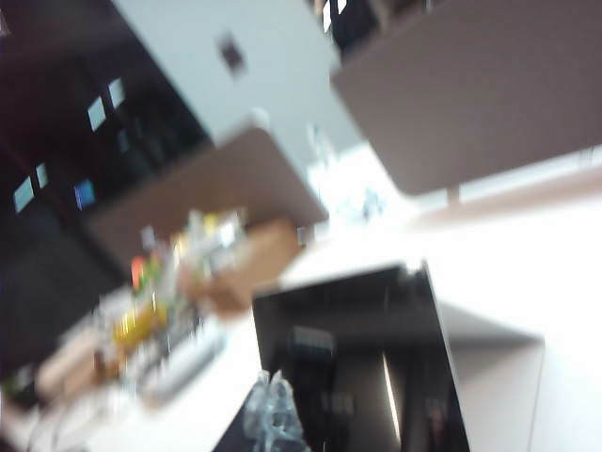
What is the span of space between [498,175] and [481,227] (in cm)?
12.2

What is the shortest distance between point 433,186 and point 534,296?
36.9 cm

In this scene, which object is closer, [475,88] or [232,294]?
[475,88]

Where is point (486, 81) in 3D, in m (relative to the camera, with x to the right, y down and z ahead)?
(0.271, -0.215, 0.645)

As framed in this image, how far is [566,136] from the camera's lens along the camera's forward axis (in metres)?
0.63

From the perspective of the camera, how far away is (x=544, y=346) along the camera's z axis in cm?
41.1

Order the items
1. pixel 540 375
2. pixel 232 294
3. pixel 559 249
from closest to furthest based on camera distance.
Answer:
pixel 540 375, pixel 559 249, pixel 232 294

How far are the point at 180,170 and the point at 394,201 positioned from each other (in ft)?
1.93

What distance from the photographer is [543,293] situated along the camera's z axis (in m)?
0.47

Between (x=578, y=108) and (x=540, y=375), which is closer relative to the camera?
(x=540, y=375)

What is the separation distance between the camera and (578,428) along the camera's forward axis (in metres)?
0.33

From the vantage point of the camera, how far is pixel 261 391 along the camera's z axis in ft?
0.30

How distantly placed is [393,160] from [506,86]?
0.789 ft

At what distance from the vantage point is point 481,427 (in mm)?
376

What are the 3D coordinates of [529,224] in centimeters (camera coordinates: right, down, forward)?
(31.1, 0.0, 60.1)

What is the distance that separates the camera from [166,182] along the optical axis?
1.24m

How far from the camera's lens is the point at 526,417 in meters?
0.36
